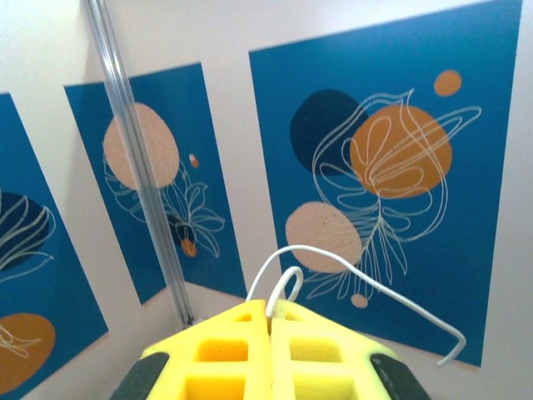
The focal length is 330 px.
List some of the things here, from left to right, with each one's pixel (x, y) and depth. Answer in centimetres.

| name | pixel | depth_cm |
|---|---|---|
| blue abstract art poster | [50, 312] | 73.8 |
| clear plastic tube | [118, 90] | 81.9 |
| blue abstract art poster | [172, 108] | 78.2 |
| blue abstract art poster | [384, 146] | 55.1 |

